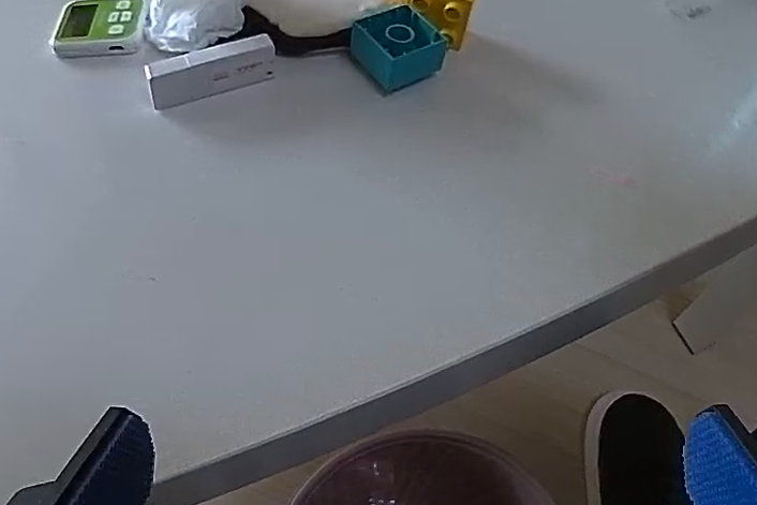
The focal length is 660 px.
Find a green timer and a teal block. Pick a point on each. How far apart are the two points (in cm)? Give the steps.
Green timer: pixel (99, 26), depth ≈ 28.0 cm
Teal block: pixel (399, 49), depth ≈ 28.5 cm
Offset across the image ≈ 14.7 cm
Depth offset = 28.5 - 28.0 = 0.5 cm
Distance = sqrt(offset across the image^2 + depth offset^2) = sqrt(14.7^2 + 0.5^2) = 14.7 cm
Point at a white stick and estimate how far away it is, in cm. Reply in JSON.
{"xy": [211, 76], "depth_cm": 26.8}
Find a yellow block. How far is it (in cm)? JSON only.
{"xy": [442, 1], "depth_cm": 29.6}
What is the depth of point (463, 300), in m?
0.241
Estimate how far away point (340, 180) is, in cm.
26.2
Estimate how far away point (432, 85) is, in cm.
30.1
